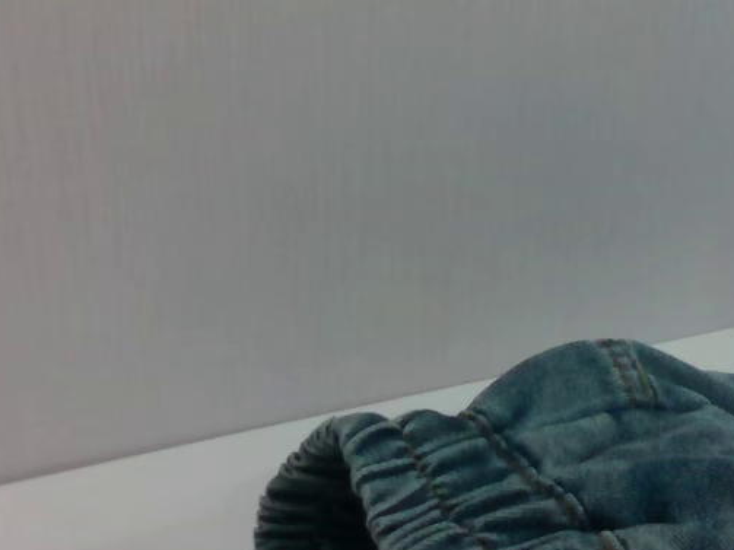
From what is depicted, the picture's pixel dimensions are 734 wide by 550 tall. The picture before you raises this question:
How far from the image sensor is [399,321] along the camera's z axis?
39.4 cm

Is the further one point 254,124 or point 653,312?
point 653,312

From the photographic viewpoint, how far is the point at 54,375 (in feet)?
1.125

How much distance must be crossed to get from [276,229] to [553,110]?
12.7cm

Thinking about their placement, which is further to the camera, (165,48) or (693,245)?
(693,245)

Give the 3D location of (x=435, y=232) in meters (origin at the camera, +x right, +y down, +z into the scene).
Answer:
(0.029, -0.018, 0.379)

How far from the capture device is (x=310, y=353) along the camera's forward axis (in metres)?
0.382

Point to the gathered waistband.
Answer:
[458, 524]

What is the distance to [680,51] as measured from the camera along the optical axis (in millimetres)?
386

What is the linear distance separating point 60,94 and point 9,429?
0.139 meters

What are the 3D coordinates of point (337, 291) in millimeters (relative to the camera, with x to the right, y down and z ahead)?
(-12, 7, 372)

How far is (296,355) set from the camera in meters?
0.379

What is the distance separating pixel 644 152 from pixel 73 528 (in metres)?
0.292

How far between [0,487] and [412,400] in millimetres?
183

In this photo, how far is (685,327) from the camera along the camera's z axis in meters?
0.464

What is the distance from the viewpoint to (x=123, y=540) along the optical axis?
0.351m

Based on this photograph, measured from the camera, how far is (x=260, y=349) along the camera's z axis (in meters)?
0.371
